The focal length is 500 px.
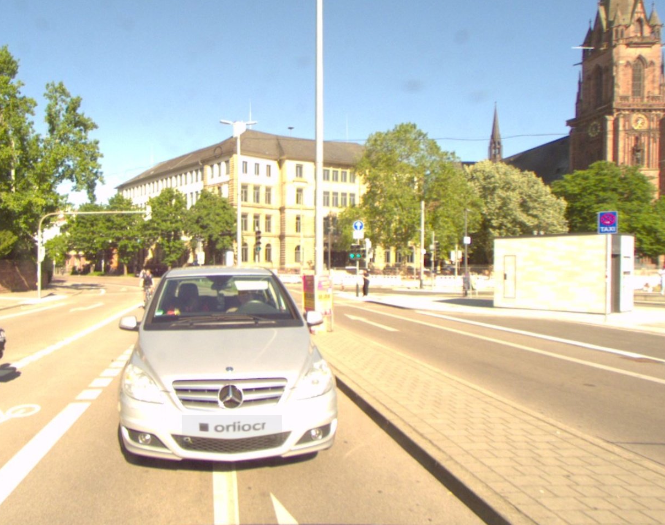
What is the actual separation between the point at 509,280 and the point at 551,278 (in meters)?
1.42

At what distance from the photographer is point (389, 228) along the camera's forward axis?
66.9m

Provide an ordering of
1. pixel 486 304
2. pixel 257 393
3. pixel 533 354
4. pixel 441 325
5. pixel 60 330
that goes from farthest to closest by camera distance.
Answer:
pixel 486 304
pixel 441 325
pixel 60 330
pixel 533 354
pixel 257 393

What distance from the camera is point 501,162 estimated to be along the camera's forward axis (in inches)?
3008

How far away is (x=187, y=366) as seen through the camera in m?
3.76

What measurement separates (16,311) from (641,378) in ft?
69.0

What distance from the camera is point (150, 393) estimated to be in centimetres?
348

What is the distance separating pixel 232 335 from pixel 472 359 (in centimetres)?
675

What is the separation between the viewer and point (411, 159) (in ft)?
242

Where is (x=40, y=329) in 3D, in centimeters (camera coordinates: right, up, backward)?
(-861, -199, -1318)

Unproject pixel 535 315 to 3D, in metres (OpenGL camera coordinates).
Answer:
(6.66, -1.89, -19.83)

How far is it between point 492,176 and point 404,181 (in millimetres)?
17114

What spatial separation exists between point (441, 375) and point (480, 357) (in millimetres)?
2343

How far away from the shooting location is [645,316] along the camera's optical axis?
2094 centimetres

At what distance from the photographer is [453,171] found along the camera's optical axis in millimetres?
67209

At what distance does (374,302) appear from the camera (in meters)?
25.6

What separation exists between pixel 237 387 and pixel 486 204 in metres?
67.8

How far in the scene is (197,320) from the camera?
554 cm

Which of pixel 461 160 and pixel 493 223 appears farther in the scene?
pixel 493 223

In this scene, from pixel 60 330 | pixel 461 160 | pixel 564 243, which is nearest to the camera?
pixel 60 330

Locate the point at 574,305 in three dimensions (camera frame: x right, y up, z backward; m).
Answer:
(8.13, -1.56, -20.52)

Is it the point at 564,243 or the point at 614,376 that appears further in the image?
the point at 564,243

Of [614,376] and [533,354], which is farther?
[533,354]
